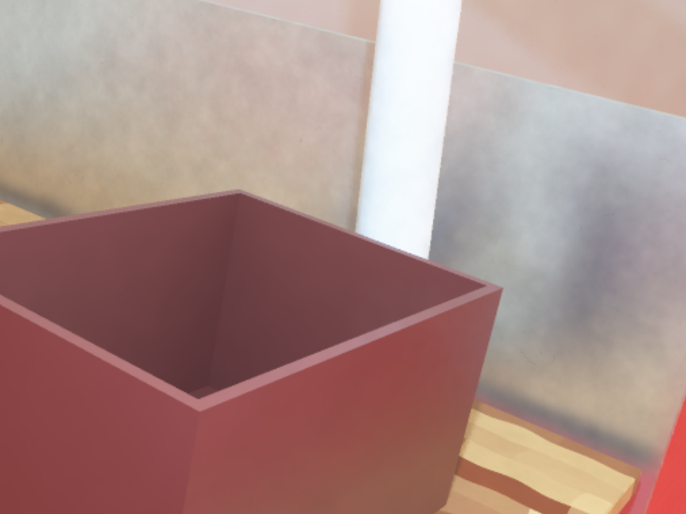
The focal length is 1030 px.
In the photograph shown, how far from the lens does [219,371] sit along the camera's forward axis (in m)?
1.08

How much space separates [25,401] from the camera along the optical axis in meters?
0.66

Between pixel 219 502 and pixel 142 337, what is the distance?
0.38 metres

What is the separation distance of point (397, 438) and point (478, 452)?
0.29 m

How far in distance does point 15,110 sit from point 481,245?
0.79 meters

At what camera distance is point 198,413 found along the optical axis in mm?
571

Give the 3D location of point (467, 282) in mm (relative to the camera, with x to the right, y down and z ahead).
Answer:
(108, 22, 906)

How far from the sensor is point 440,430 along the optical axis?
88.9 cm

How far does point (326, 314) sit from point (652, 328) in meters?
0.37

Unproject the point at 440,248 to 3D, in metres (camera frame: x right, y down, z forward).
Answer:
(0.116, -0.010, 1.237)

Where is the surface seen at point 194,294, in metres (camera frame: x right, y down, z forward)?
(-0.149, 0.037, 1.021)

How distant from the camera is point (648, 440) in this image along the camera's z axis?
1.15 m

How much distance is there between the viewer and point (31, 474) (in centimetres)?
66.4

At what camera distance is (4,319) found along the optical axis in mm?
655

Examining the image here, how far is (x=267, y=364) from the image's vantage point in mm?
1046

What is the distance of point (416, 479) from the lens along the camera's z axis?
88.0 centimetres
